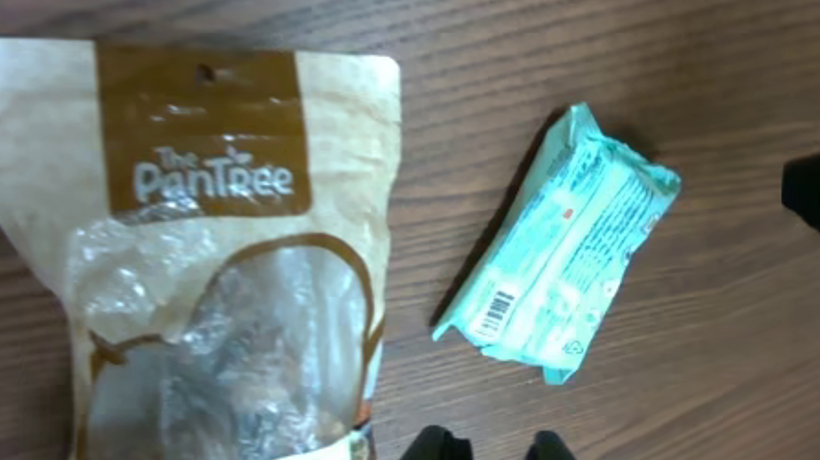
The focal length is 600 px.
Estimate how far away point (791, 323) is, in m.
0.384
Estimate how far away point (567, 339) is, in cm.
30.0
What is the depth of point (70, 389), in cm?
24.6
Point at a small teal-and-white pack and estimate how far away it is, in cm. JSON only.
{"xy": [527, 310], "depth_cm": 29.0}
